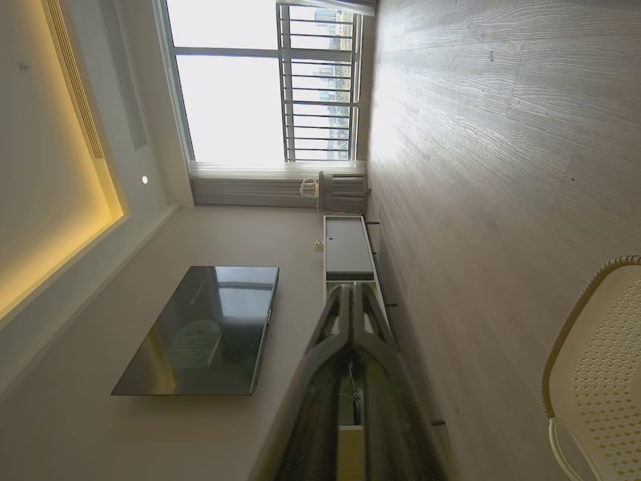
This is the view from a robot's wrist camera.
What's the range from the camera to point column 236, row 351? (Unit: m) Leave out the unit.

2.03

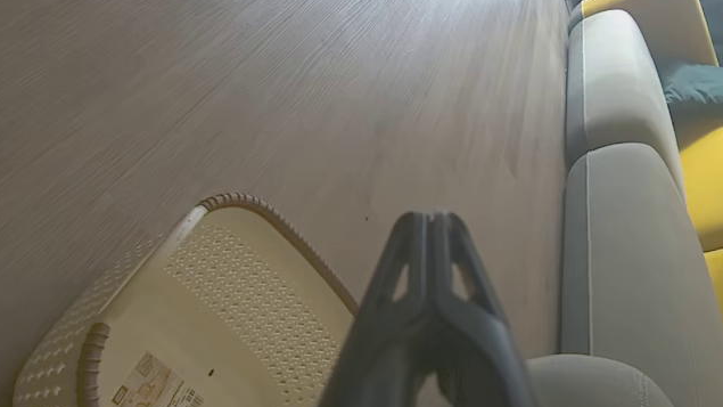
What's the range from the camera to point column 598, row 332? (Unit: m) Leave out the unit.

1.28

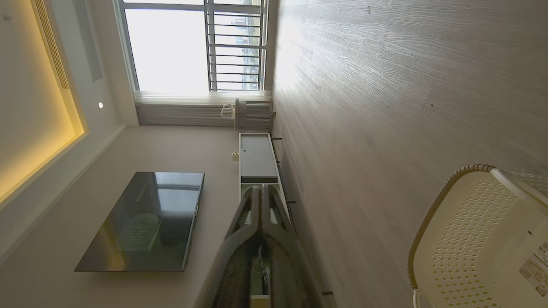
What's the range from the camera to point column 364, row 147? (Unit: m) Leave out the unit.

1.05

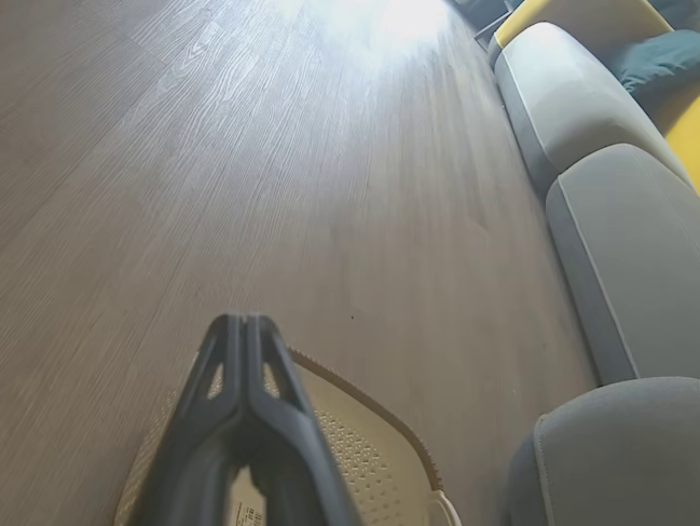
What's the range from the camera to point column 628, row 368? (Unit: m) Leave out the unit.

1.28

